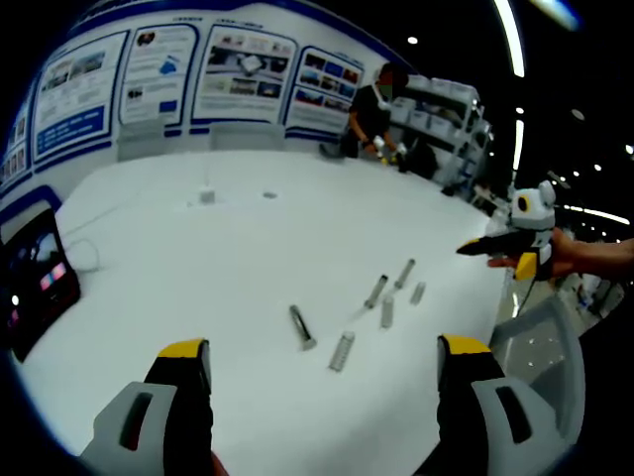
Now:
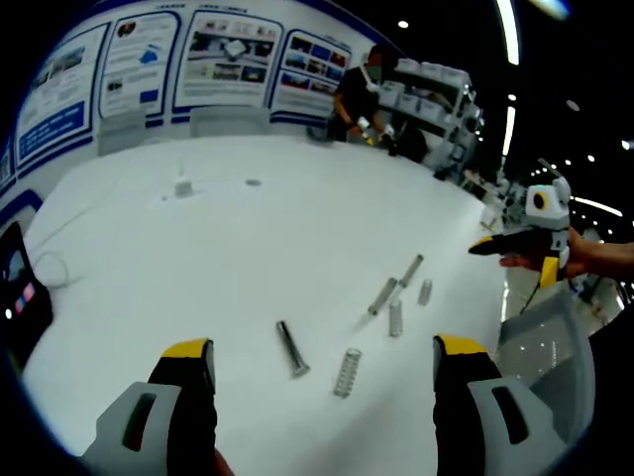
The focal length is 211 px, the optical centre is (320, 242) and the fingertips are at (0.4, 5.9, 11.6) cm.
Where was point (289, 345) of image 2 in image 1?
[300, 323]
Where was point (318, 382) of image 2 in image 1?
[319, 356]
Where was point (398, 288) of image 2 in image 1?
[392, 287]
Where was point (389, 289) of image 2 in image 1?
[381, 285]
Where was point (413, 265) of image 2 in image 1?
[406, 268]
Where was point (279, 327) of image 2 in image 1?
[292, 310]
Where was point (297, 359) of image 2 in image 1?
[308, 333]
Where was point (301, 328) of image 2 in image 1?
[309, 313]
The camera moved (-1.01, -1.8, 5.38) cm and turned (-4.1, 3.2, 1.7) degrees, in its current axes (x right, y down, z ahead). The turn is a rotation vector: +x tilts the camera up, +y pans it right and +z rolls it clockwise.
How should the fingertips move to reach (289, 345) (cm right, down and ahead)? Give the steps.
Match in image 1: (300, 323)
Lens distortion: too large to triangulate
Depth ≈ 18.5 cm
Right of the camera ≈ -2.9 cm
Down from the camera ≈ 9.9 cm
From the fingertips = (right, down, depth) − fingertips = (-2.9, 9.9, 18.5) − (0.4, 5.9, 11.6) = (-3.3, 4.0, 6.9) cm
Would closing now pinch that exact spot? no
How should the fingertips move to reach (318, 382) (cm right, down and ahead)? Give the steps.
Match in image 1: (319, 356)
Lens distortion: too large to triangulate
Depth ≈ 16.8 cm
Right of the camera ≈ -0.2 cm
Down from the camera ≈ 13.2 cm
From the fingertips = (right, down, depth) − fingertips = (-0.2, 13.2, 16.8) − (0.4, 5.9, 11.6) = (-0.6, 7.3, 5.2) cm
Would closing now pinch that exact spot? no
